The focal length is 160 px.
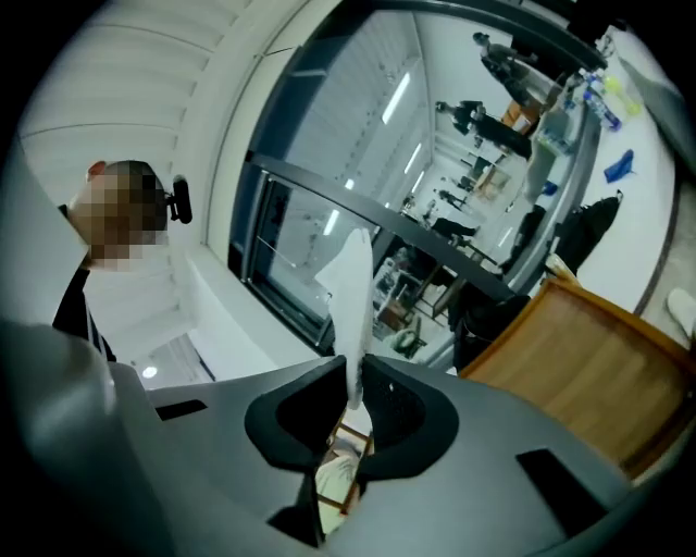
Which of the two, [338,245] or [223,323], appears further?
[223,323]

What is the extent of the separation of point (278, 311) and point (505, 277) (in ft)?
4.64

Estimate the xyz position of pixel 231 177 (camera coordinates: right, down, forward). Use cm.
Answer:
(-87.0, -70.5, 90.2)

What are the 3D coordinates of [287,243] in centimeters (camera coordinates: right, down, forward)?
(-42.1, -21.7, 99.4)

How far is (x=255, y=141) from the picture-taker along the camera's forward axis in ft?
2.60

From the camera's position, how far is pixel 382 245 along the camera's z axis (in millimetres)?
685

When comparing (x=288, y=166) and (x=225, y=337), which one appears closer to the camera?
(x=288, y=166)

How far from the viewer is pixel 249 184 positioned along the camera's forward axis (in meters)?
0.92

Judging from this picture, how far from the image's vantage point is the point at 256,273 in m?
1.17

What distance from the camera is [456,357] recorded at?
59.7 centimetres

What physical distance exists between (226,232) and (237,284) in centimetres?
41.8

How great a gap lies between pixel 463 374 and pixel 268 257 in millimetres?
1249

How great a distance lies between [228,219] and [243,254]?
28.4 centimetres

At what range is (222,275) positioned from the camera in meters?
1.14

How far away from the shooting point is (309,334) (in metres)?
1.05

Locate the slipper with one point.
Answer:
(351, 293)

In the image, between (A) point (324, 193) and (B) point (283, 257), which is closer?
(A) point (324, 193)

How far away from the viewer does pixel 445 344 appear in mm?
858
